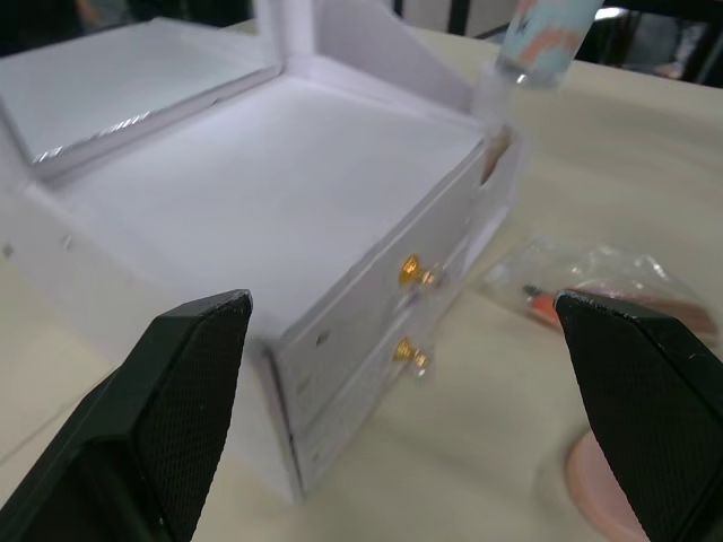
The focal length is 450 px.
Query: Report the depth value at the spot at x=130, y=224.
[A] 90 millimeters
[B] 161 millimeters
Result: B
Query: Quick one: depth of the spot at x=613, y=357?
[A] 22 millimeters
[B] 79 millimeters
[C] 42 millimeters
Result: B
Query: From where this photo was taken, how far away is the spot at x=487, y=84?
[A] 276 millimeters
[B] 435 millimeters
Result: A
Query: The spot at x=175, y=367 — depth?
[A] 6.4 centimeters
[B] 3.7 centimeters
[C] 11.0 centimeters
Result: A
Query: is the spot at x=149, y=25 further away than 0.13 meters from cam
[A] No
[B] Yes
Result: B
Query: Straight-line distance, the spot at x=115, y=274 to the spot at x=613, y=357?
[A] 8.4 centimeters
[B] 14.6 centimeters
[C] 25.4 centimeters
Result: B
